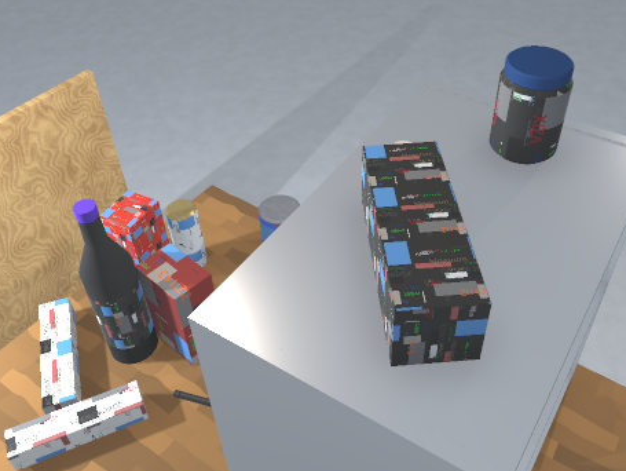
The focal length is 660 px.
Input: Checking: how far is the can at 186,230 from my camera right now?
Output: 1.12 m.
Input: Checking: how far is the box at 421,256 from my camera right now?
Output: 0.51 m.
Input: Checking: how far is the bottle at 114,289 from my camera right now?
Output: 0.94 m.
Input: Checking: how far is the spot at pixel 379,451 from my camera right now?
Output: 0.52 m.
